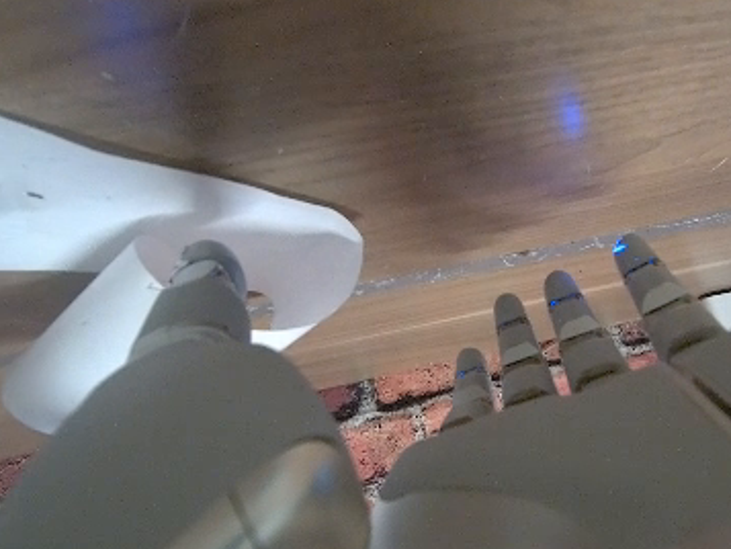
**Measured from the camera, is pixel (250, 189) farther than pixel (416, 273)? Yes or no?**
no

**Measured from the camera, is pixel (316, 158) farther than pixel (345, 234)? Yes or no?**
no

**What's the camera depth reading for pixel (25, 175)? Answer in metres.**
Depth: 0.138 meters.

